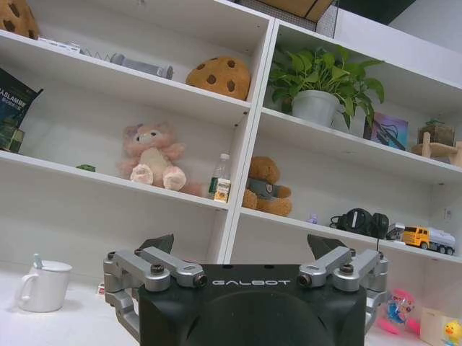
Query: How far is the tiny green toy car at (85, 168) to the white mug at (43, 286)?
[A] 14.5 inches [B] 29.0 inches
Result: [A]
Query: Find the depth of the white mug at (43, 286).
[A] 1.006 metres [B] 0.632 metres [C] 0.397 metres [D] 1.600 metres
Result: [B]
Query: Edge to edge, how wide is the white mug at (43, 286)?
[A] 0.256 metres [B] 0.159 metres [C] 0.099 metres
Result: [C]
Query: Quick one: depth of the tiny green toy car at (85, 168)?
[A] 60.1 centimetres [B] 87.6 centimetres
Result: [B]
